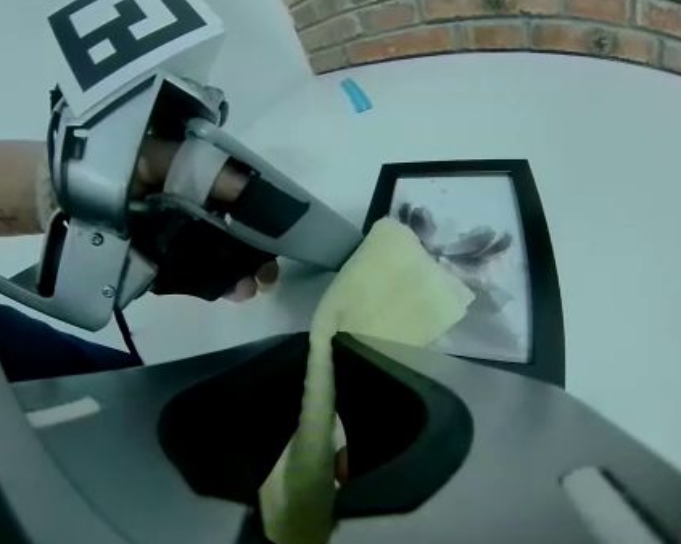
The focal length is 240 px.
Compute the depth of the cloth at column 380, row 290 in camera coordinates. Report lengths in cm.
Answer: approximately 13.5 centimetres
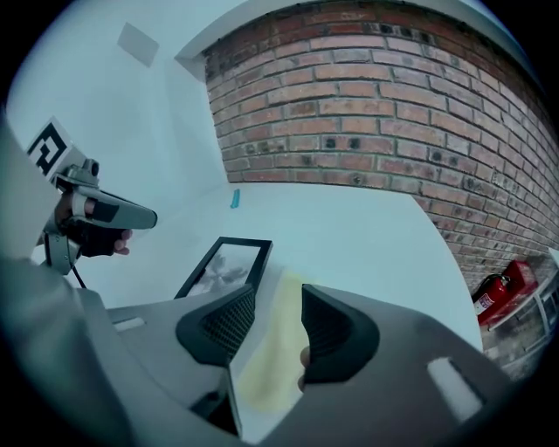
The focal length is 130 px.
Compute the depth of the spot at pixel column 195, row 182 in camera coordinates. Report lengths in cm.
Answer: approximately 50.8 centimetres
